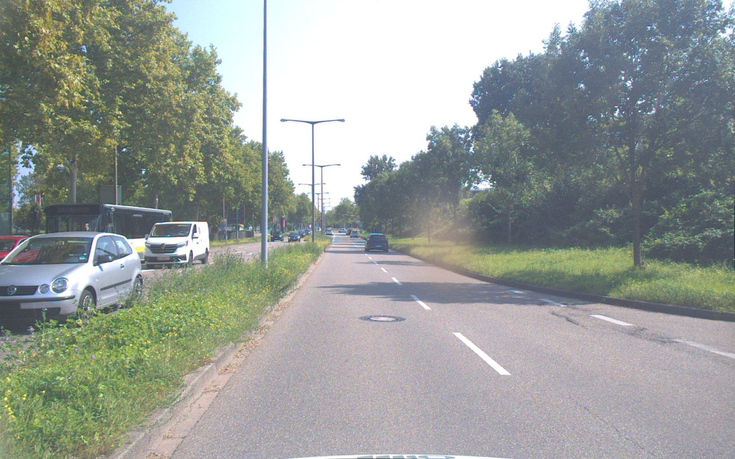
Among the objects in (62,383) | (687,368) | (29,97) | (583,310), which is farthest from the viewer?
(29,97)

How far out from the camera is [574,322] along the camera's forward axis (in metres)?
11.1

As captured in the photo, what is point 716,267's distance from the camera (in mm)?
17873

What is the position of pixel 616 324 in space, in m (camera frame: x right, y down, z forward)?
(4.31, 1.66, 10.95)

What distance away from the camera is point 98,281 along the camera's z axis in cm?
1006

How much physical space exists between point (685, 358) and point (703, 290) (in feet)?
18.8

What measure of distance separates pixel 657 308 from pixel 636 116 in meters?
7.95

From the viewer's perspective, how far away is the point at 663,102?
17218mm

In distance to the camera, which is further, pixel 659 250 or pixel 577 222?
pixel 577 222

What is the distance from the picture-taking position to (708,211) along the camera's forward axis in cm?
2107

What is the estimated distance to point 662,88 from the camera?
695 inches

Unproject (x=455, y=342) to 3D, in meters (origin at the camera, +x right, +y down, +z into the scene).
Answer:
(1.15, 1.56, 8.67)

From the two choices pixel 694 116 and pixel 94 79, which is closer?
pixel 694 116

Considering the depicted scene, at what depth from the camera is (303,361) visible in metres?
7.30

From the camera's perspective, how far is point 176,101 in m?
30.7

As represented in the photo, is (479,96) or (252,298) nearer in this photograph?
(252,298)

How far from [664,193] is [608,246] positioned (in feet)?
14.9

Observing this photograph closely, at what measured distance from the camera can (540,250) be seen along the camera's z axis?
3177 cm

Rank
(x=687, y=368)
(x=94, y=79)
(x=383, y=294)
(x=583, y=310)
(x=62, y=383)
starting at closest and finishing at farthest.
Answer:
1. (x=62, y=383)
2. (x=687, y=368)
3. (x=583, y=310)
4. (x=383, y=294)
5. (x=94, y=79)

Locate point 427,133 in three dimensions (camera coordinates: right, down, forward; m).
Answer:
(4.27, -7.00, 49.26)

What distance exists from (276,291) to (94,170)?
24.5m

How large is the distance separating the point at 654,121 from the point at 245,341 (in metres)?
14.0

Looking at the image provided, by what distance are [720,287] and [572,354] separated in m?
7.27
